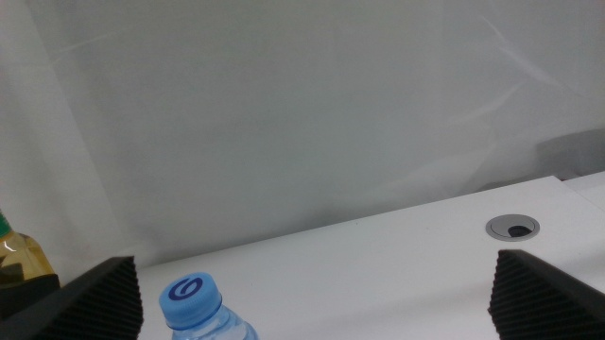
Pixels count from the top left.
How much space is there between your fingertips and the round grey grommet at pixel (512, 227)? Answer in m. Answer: approximately 0.432 m
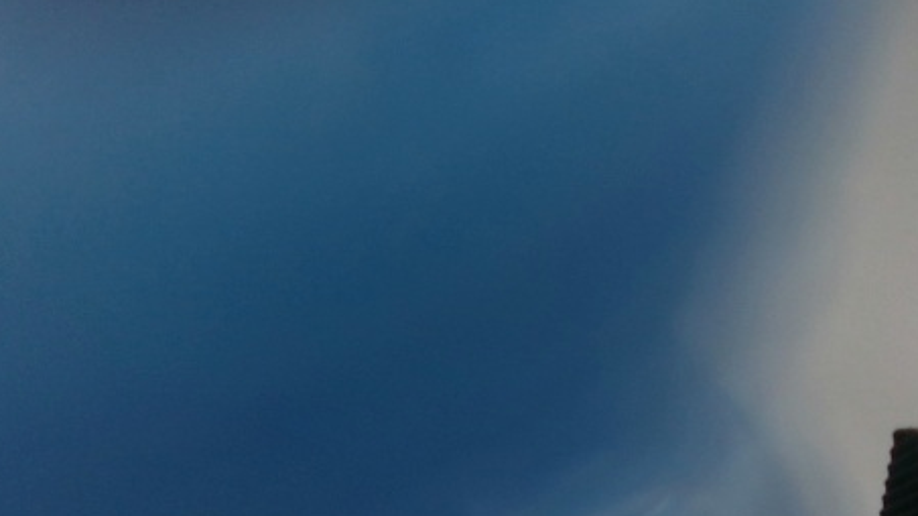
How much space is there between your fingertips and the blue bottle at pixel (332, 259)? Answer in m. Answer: approximately 0.117 m
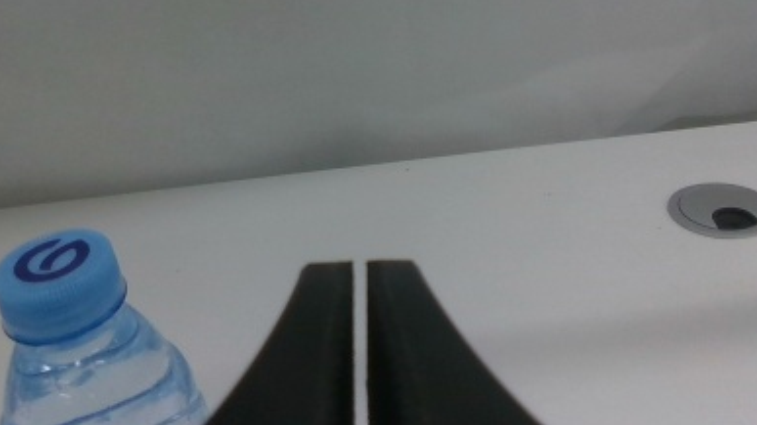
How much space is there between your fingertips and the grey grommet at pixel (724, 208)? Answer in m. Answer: approximately 0.429 m
